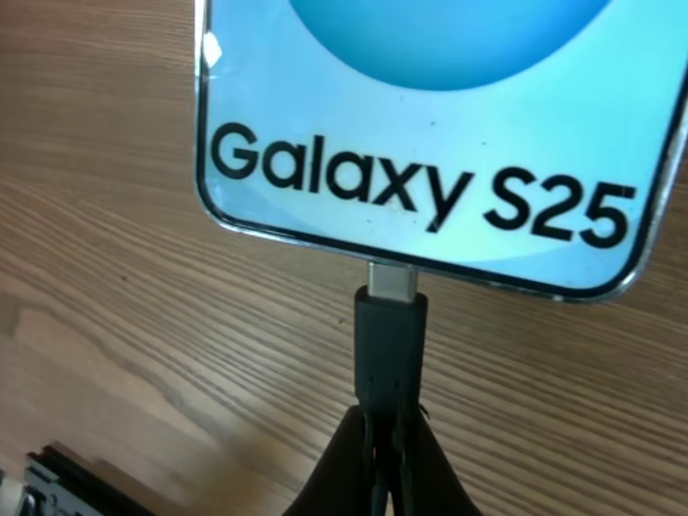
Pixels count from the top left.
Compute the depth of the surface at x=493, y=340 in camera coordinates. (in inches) Around 10.0 in.
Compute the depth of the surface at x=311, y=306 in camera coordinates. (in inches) Around 12.2 in.
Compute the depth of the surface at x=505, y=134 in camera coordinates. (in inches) Around 2.4 in.
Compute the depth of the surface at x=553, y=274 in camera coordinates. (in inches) Around 2.5 in.
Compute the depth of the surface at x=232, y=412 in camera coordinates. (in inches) Around 13.7 in.
